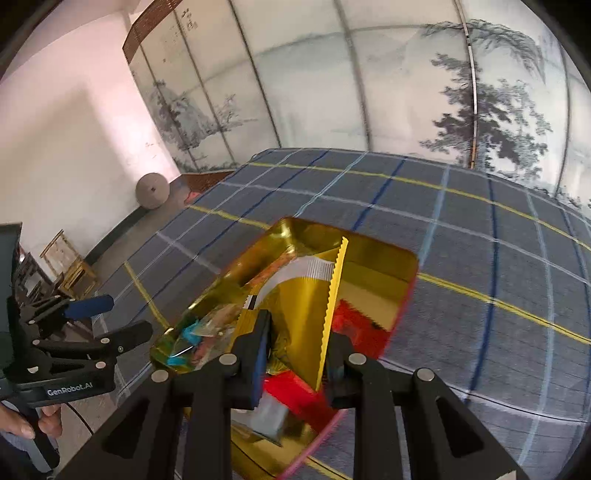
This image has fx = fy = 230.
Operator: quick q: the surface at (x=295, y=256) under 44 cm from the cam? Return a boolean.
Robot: True
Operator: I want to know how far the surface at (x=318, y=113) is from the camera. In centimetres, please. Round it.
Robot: The surface at (x=318, y=113) sits about 93 cm away.
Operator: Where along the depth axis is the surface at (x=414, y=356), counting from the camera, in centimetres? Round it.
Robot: Around 17 cm.
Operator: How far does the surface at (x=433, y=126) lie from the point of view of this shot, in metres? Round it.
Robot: It's about 0.66 m away.
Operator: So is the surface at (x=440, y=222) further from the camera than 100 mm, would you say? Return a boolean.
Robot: True
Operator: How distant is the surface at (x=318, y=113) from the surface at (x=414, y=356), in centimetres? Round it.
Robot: Estimated: 108 cm.
